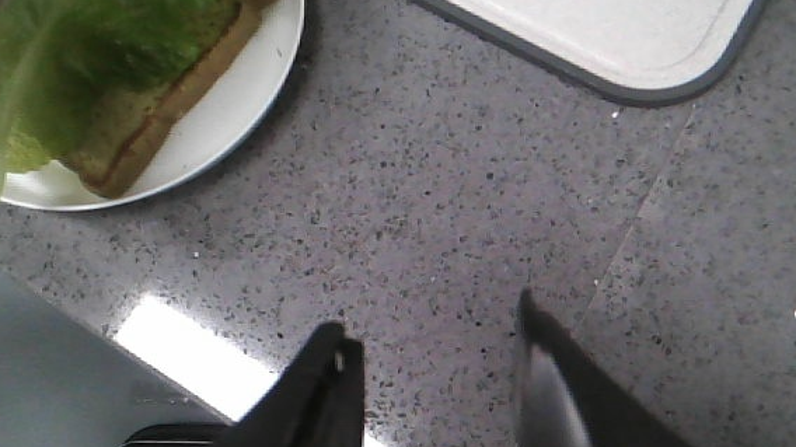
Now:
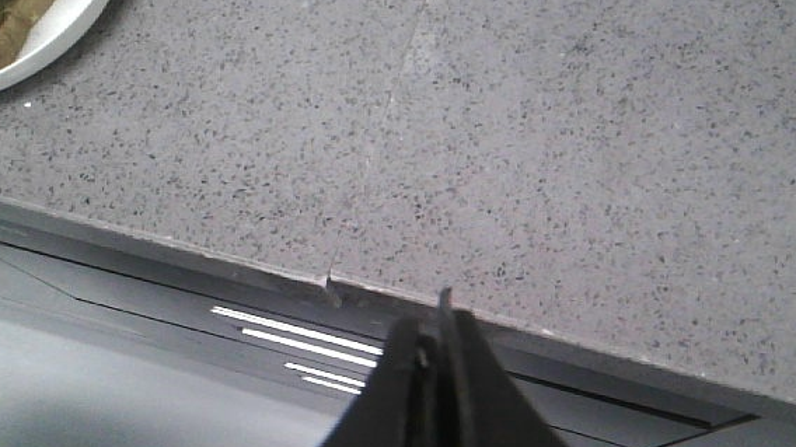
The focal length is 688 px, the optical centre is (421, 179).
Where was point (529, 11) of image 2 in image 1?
[767, 267]
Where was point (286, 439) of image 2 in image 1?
hidden
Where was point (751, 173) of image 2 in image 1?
out of view
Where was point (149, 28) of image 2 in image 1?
[305, 158]
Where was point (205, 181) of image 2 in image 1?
hidden
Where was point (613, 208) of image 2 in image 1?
out of view
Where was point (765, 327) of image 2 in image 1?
out of view
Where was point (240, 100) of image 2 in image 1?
[391, 288]
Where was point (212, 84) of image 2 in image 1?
[363, 257]
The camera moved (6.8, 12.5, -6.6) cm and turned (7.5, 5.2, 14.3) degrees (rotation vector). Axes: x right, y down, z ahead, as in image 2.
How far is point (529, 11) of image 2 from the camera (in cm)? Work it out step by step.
In image 1: (767, 267)
Lens distortion: small
With the camera's turn undone = (767, 267) rotated by (-7.5, -5.2, -14.3) degrees = (719, 275)
Parallax in y = 275 - 11 = 264 px
Pixels from centre = 275 - 179 = 96 px
Depth = (focal length * move down - pixels from centre * move ahead) / parallax = (688 * 12.5 - 96 * (-6.6)) / 264 = (8600 - (-633.6)) / 264 = 9233.6 / 264 = 35.0 cm
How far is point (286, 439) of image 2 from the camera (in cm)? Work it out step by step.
In image 1: hidden, so can't triangulate
Estimated depth ~ 109.3 cm
